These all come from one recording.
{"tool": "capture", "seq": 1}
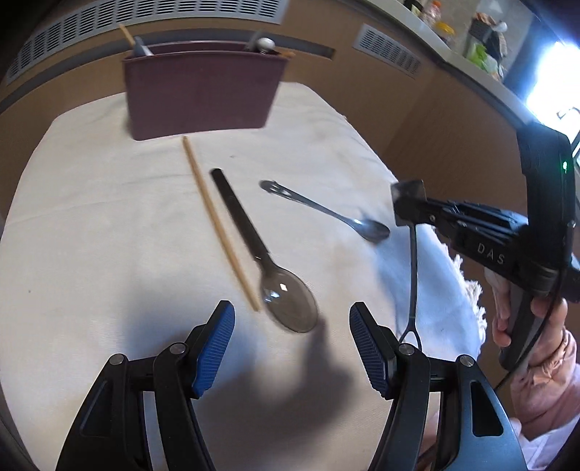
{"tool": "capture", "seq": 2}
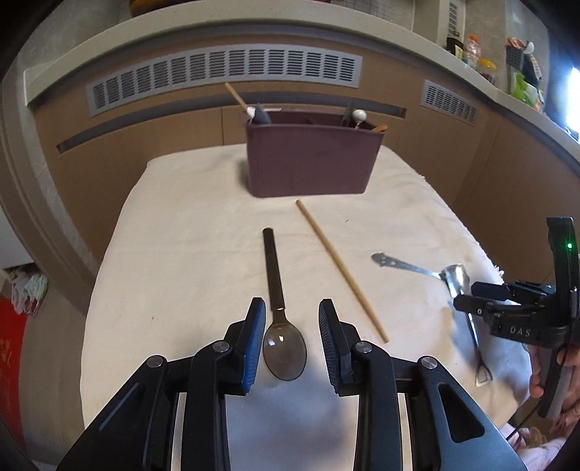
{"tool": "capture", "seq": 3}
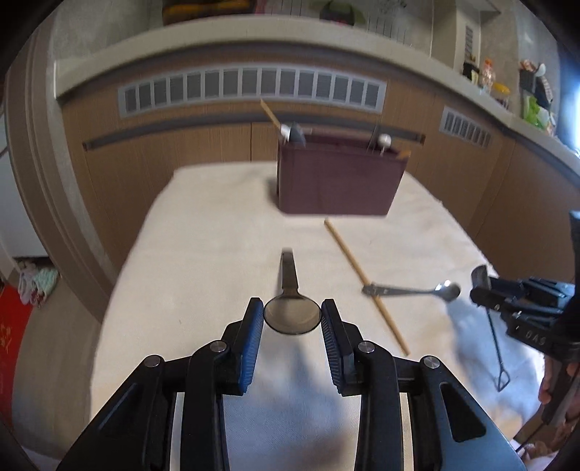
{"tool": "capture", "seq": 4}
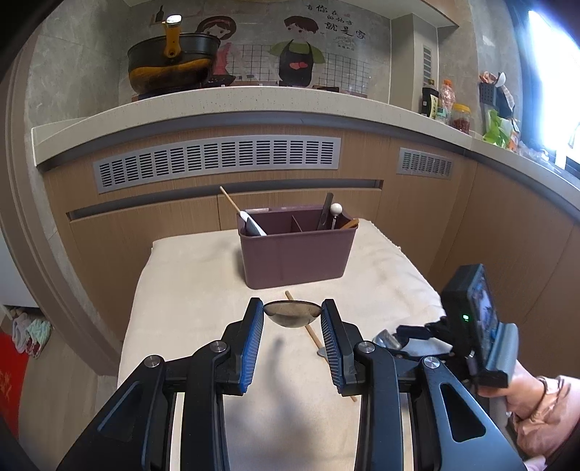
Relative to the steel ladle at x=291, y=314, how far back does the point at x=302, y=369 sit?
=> ~0.124 m
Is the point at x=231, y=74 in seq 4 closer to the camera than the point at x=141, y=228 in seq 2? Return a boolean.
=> false
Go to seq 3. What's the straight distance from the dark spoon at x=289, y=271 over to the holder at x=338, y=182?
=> ~0.147 m
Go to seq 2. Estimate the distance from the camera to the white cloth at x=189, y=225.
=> ~0.254 m
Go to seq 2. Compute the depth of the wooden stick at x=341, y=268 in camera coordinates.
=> ~0.223 m
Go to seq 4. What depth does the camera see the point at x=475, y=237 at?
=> ~0.624 m
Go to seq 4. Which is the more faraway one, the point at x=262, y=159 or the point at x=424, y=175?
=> the point at x=424, y=175
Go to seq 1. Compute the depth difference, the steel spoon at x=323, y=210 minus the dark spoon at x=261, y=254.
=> ~0.045 m
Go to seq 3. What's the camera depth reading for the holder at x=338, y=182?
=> ~0.285 m
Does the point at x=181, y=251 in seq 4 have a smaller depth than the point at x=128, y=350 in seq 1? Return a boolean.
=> false
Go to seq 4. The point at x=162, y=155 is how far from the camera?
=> ~0.386 m
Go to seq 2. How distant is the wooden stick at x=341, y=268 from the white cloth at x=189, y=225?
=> ~0.186 m
